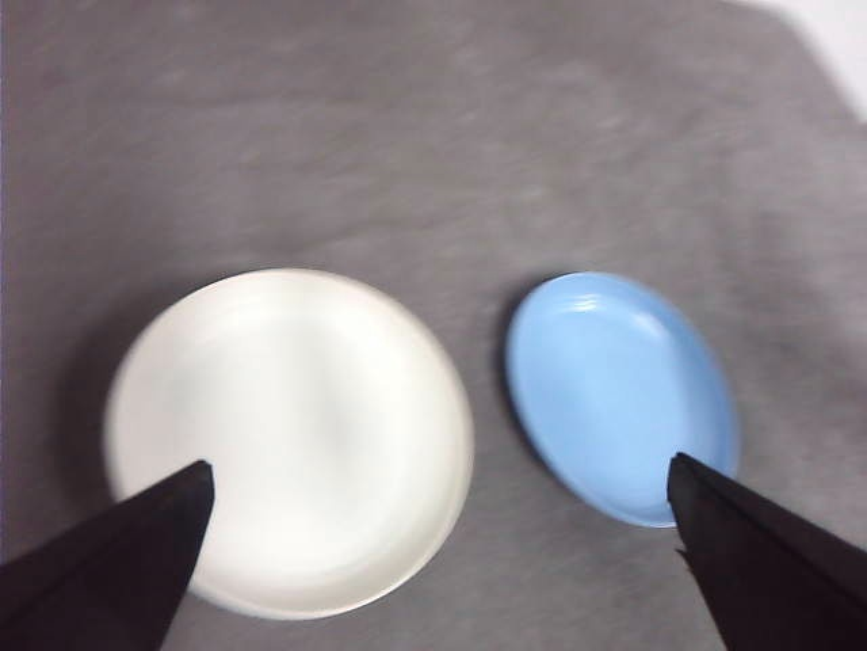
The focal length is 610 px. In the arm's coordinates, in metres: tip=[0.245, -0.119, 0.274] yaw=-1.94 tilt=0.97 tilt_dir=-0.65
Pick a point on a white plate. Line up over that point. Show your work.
White plate: pixel (295, 379)
Where the gripper would land: (265, 618)
Gap right in the image: about -0.001 m
Gap up in the image: about 0.139 m
Image right, in the arm's axes = (cos(yaw), sin(yaw)) = (cos(-1.94), sin(-1.94)) = (-0.361, -0.933)
Image up, in the arm's axes = (-sin(yaw), cos(yaw)) = (0.933, -0.361)
Move = gap right * image right + gap up * image up = -0.001 * (-0.361, -0.933) + 0.139 * (0.933, -0.361) = (0.130, -0.049) m
New position = tip + move = (0.245, -0.119) + (0.130, -0.049) = (0.375, -0.168) m
Length of the move = sqrt(0.130^2 + (-0.049)^2) = 0.139 m
Lined up already (within 0.02 m)? 0.139 >= 0.02, so no
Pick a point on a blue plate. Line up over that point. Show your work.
Blue plate: pixel (618, 385)
Where the gripper would land: (265, 618)
Gap right in the image: about 0.251 m
Gap up in the image: about 0.180 m
Image right, in the arm's axes = (cos(yaw), sin(yaw)) = (cos(-1.94), sin(-1.94)) = (-0.361, -0.933)
Image up, in the arm's axes = (-sin(yaw), cos(yaw)) = (0.933, -0.361)
Move = gap right * image right + gap up * image up = 0.251 * (-0.361, -0.933) + 0.180 * (0.933, -0.361) = (0.077, -0.299) m
New position = tip + move = (0.245, -0.119) + (0.077, -0.299) = (0.322, -0.418) m
Length of the move = sqrt(0.077^2 + (-0.299)^2) = 0.309 m
Lined up already (within 0.02 m)? 0.309 >= 0.02, so no
